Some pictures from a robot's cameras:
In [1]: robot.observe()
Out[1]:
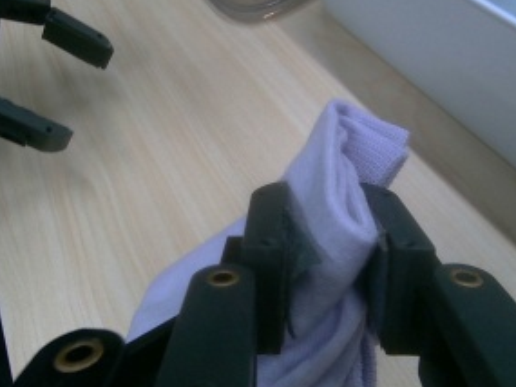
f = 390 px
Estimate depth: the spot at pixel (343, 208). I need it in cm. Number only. 8.2
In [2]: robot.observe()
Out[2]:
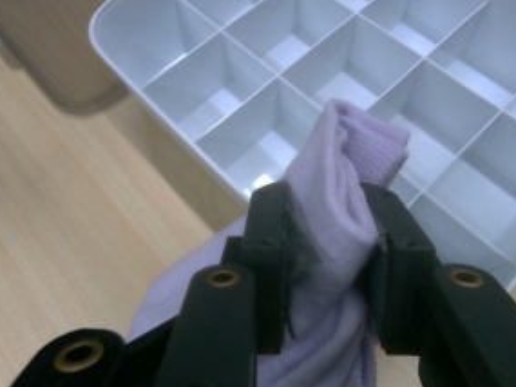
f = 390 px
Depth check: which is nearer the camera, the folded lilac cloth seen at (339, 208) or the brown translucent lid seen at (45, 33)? folded lilac cloth
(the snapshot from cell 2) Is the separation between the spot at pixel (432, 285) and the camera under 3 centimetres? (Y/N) N
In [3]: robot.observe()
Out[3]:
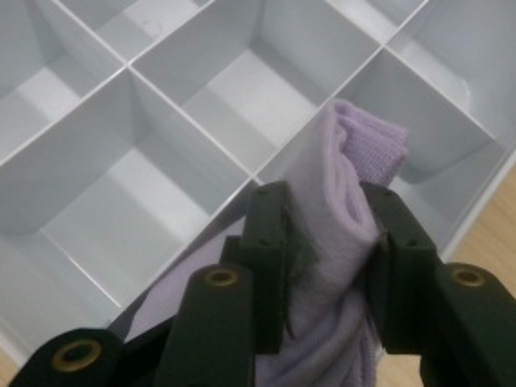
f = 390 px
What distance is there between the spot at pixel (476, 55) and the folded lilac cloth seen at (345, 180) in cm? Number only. 17.1
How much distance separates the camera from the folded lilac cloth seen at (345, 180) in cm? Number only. 8.8
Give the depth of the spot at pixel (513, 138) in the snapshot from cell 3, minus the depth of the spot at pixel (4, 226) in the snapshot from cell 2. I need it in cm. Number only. -17.6
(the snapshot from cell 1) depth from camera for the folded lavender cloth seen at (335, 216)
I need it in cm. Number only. 7.9
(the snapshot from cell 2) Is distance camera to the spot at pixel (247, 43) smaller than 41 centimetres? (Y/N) Y
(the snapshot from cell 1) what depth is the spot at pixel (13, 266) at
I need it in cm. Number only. 23.1
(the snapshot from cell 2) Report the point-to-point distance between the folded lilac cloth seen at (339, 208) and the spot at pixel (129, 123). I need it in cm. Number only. 29.1
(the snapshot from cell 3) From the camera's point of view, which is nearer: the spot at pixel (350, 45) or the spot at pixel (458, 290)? spot at pixel (458, 290)
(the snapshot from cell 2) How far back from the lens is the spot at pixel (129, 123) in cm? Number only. 33.6
